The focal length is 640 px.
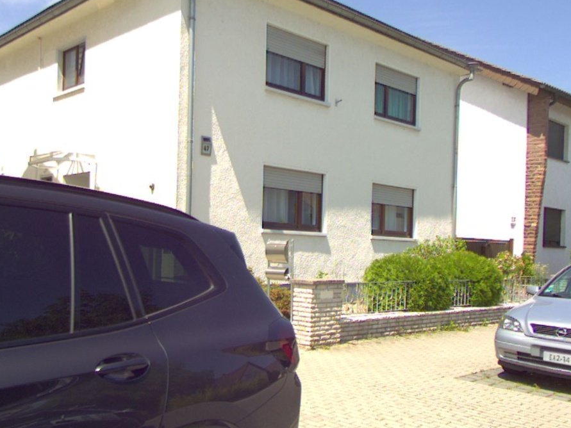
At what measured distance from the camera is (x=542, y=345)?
7.42m

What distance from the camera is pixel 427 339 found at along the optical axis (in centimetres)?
1043

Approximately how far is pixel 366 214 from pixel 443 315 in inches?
163

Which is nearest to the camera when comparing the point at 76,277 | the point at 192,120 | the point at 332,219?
the point at 76,277

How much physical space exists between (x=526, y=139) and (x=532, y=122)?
57 cm

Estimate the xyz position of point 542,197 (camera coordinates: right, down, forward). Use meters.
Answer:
(8.05, -0.45, 21.78)

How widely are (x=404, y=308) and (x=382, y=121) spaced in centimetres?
592

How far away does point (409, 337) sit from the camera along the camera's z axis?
10.7 m

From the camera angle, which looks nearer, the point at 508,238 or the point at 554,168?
the point at 508,238

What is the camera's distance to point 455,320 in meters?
12.1

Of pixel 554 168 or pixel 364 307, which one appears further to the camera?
pixel 554 168

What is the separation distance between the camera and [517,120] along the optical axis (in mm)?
22341

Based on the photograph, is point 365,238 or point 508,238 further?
point 508,238

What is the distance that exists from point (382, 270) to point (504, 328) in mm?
4079

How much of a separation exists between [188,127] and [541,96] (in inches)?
570

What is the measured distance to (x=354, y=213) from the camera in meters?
15.2

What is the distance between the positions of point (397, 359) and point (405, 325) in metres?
2.50

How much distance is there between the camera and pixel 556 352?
7306 millimetres

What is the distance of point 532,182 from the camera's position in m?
21.9

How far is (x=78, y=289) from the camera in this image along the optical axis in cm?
219

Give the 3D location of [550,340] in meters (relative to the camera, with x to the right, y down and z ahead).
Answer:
(2.80, 1.32, 7.26)

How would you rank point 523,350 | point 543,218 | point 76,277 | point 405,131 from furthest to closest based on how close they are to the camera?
point 543,218
point 405,131
point 523,350
point 76,277

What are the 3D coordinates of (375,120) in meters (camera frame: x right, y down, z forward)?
(2.06, -2.14, 15.80)
